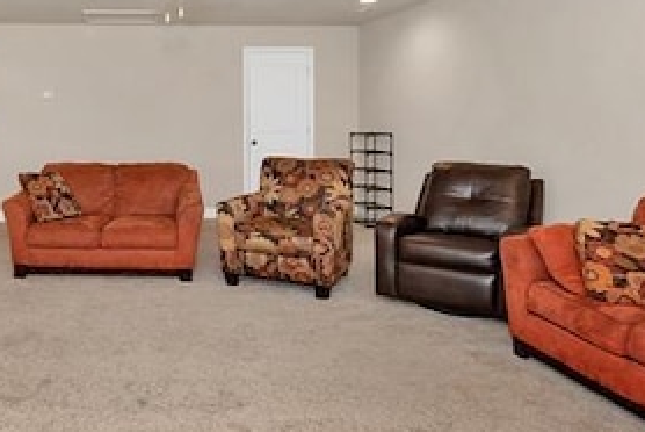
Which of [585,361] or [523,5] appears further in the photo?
[523,5]

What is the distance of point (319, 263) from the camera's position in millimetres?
4780

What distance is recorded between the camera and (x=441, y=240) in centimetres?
463

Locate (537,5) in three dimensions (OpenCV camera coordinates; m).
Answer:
(1.54, -1.60, 5.24)

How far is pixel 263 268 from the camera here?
494 centimetres

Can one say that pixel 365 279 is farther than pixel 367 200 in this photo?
No

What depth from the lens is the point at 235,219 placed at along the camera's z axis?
497 cm

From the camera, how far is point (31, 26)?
22.7ft

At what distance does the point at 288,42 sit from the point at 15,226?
4456 millimetres

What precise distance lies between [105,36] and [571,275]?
568cm

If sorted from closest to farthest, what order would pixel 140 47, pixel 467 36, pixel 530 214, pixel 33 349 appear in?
pixel 33 349 → pixel 530 214 → pixel 467 36 → pixel 140 47

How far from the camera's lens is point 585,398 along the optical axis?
3.43 meters

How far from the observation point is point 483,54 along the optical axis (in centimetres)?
592

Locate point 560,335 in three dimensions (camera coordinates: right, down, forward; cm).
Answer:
(105, 52, 357)

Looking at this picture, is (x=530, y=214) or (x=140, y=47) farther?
(x=140, y=47)

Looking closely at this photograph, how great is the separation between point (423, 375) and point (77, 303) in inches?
87.7

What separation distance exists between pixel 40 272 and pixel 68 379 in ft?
7.07

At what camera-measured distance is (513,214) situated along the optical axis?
4.83m

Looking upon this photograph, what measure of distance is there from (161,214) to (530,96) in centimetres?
305

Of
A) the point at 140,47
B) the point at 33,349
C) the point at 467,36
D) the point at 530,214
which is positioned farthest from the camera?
the point at 140,47

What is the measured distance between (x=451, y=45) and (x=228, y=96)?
275 centimetres

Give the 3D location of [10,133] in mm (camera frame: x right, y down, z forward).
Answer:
(-3690, -941, 7080)

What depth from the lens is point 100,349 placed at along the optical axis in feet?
11.5
